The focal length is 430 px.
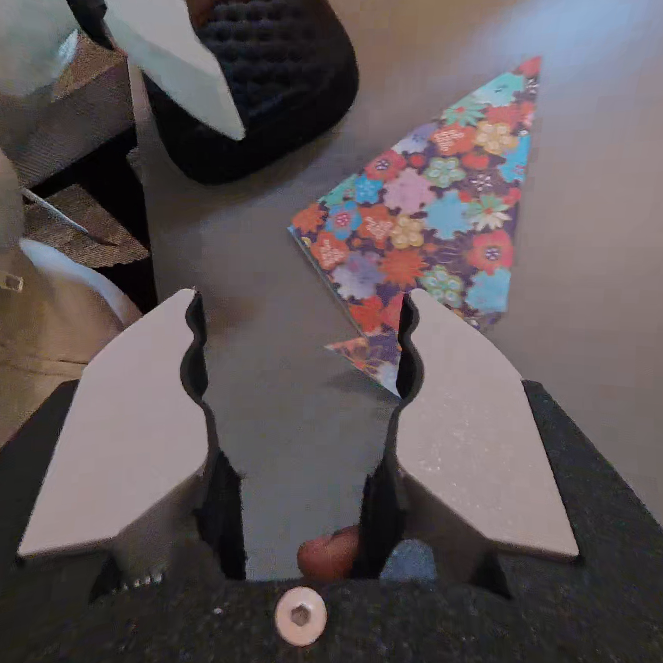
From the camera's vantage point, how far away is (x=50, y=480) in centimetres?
6.7

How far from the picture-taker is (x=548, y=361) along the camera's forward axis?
0.174m

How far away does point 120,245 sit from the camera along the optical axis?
1228 mm

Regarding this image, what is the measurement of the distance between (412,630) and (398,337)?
8.8 centimetres

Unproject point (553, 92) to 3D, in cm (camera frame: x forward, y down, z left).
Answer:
(21.0, -11.6, -10.6)

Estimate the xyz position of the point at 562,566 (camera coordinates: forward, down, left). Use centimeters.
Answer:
(6.2, 3.2, -3.2)

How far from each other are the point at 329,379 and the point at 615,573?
0.140 meters

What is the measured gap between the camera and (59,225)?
136.1 centimetres

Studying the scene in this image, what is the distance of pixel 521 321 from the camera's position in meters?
0.181

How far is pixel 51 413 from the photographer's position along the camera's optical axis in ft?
0.260

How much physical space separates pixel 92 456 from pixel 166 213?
0.213 m

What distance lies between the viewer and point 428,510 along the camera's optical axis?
0.228 feet

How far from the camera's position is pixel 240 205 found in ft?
0.788

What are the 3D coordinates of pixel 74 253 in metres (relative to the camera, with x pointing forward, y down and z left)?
(1.332, -0.253, 0.837)

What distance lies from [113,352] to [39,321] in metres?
0.164

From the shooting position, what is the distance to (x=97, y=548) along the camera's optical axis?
6.0 cm

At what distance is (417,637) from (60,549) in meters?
0.049
